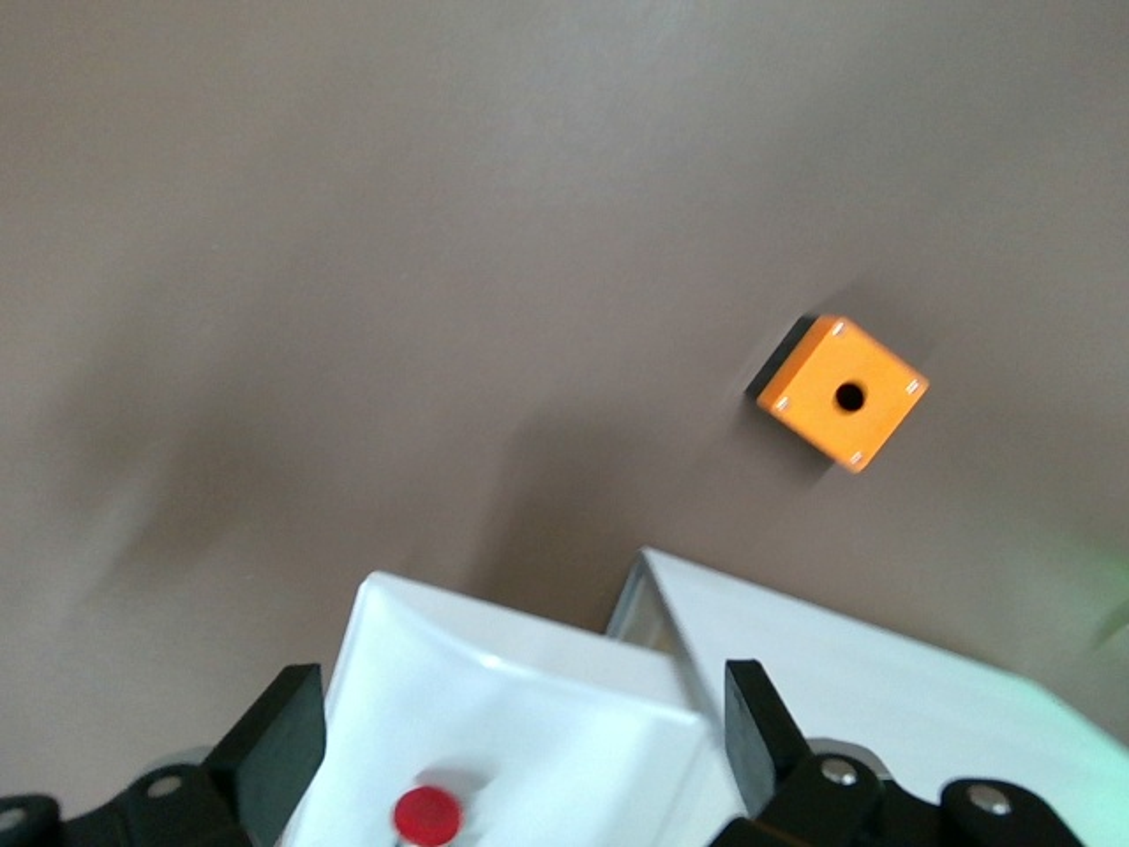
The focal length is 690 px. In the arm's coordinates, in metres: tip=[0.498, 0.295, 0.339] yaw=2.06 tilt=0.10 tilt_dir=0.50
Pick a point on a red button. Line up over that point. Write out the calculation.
Red button: pixel (429, 812)
Where the gripper would land: (548, 409)
Error right in the picture ≈ -0.065 m
Error up in the picture ≈ -0.188 m
Picture right, in the arm's axes = (cos(yaw), sin(yaw)) = (cos(2.06), sin(2.06)) = (-0.470, 0.883)
Picture up, in the arm's axes = (-sin(yaw), cos(yaw)) = (-0.883, -0.470)
Move = error right * picture right + error up * picture up = -0.065 * (-0.470, 0.883) + (-0.188) * (-0.883, -0.470) = (0.197, 0.031) m
New position = tip + move = (0.498, 0.295) + (0.197, 0.031) = (0.695, 0.326) m
Length of the move = sqrt(0.197^2 + 0.031^2) = 0.199 m
Already lined up (within 0.02 m)? 0.199 >= 0.02, so no
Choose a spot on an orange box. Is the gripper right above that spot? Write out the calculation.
Orange box: pixel (829, 383)
Where the gripper would land: (548, 409)
Error right in the picture ≈ 0.185 m
Error up in the picture ≈ 0.025 m
Picture right, in the arm's axes = (cos(yaw), sin(yaw)) = (cos(2.06), sin(2.06)) = (-0.470, 0.883)
Picture up, in the arm's axes = (-sin(yaw), cos(yaw)) = (-0.883, -0.470)
Move = error right * picture right + error up * picture up = 0.185 * (-0.470, 0.883) + 0.025 * (-0.883, -0.470) = (-0.109, 0.152) m
New position = tip + move = (0.498, 0.295) + (-0.109, 0.152) = (0.389, 0.447) m
Length of the move = sqrt((-0.109)^2 + 0.152^2) = 0.187 m
Lined up (within 0.02 m)? 0.187 >= 0.02, so no
